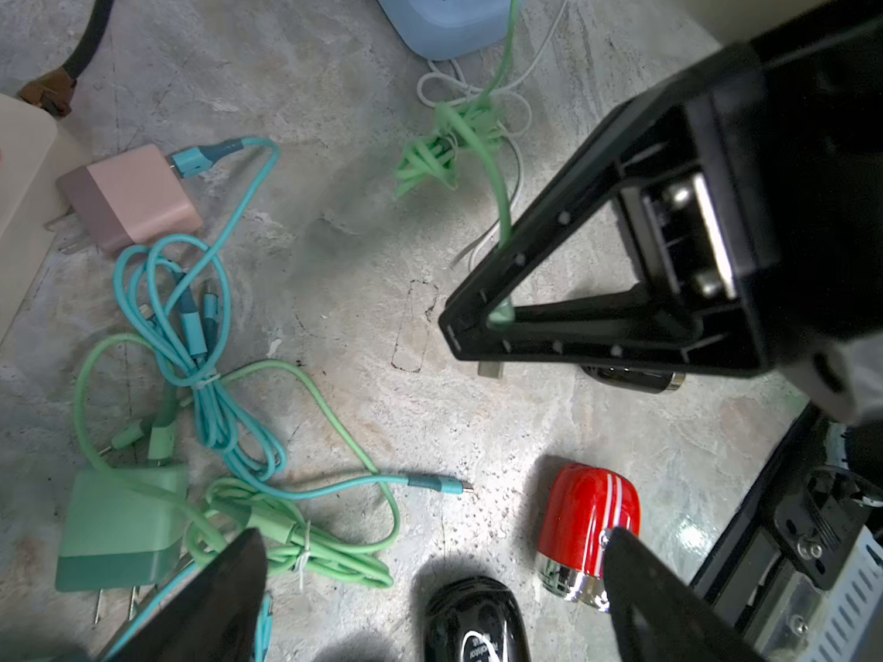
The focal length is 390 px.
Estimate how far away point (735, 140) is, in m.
0.077
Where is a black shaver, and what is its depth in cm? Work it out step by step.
Pixel: (473, 621)
Opposite edges: (424, 618), (522, 618)
Span in pixels = 522 - 424 = 98 px
True span ≈ 5.2 cm
Distance from the camera = focal length * true span / span in pixels = 390 * 5.2 / 98 = 20.7 cm
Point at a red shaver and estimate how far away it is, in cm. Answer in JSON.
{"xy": [588, 525], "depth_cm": 22.4}
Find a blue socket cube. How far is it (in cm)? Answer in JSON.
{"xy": [446, 14], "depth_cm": 25.1}
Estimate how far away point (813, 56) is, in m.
0.072
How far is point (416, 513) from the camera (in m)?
0.227
